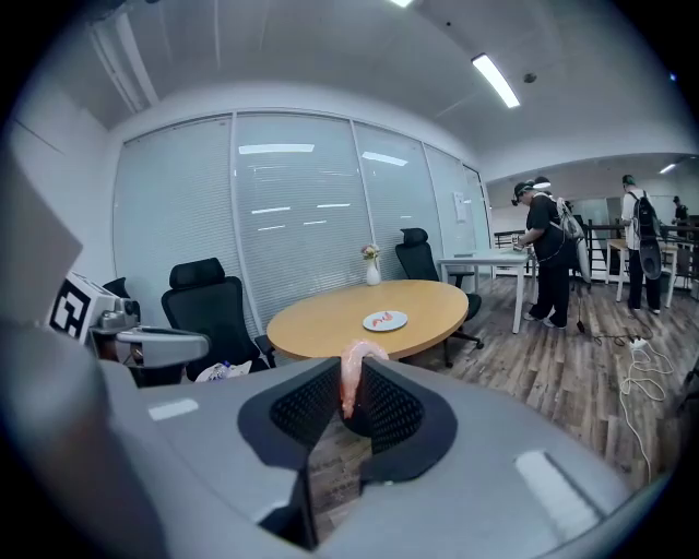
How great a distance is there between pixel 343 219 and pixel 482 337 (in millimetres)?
1754

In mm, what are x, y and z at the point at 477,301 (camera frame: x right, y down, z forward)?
(1109, 224, 1228)

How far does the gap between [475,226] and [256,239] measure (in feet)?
10.64

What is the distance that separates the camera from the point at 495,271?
289.5 cm

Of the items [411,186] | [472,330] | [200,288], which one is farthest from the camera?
[411,186]

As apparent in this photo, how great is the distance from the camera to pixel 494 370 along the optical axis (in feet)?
2.98

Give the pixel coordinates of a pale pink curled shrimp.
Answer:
(352, 376)

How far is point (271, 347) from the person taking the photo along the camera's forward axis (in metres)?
0.69

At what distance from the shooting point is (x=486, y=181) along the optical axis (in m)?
2.58

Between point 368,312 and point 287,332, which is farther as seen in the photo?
point 368,312

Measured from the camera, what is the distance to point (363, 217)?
1.45m

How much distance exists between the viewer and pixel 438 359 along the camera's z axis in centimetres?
123.5

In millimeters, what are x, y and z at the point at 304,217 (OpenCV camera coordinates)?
(-370, -460, 1221)

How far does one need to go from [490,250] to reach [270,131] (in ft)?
9.13

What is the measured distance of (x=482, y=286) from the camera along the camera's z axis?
103.70 inches

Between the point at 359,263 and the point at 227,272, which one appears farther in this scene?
the point at 359,263

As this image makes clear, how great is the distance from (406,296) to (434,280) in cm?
88.9

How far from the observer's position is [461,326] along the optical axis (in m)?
1.56
